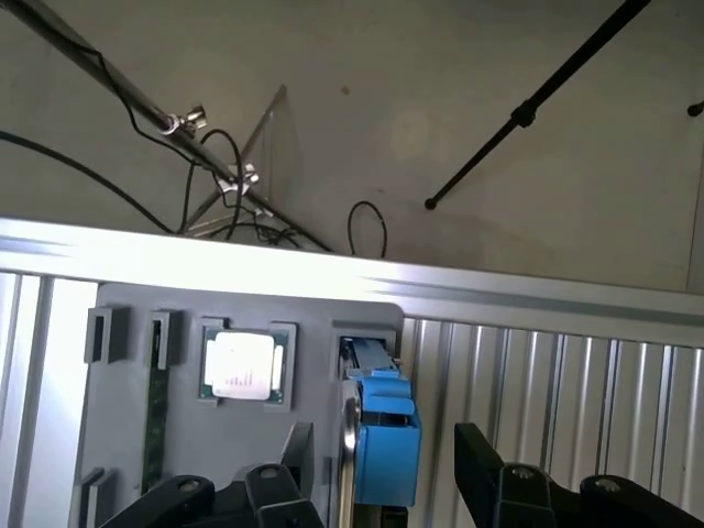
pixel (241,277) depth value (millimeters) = 297
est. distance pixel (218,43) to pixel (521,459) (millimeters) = 1222
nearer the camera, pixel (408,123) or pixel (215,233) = pixel (215,233)
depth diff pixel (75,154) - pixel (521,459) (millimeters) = 822
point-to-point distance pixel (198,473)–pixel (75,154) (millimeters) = 1128
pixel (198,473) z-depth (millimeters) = 289
